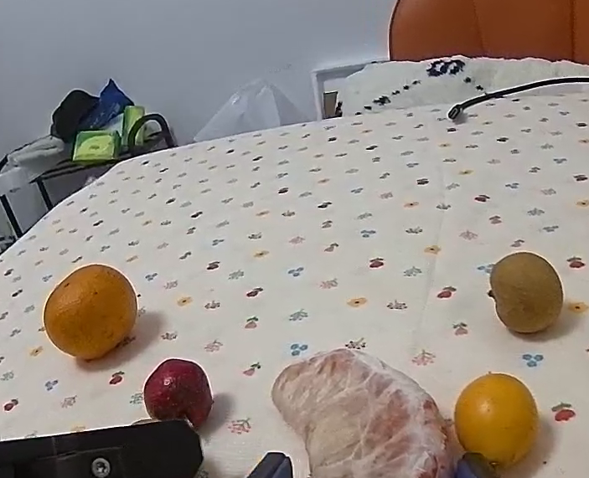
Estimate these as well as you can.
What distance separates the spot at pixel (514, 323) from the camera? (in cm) 20.5 cm
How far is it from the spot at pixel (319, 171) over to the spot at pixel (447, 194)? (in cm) 10.3 cm
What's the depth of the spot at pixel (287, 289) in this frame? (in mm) 279 mm
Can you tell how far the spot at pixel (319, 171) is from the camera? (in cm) 40.2 cm
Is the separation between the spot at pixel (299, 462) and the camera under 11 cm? No
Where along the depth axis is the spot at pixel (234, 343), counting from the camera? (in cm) 25.2 cm
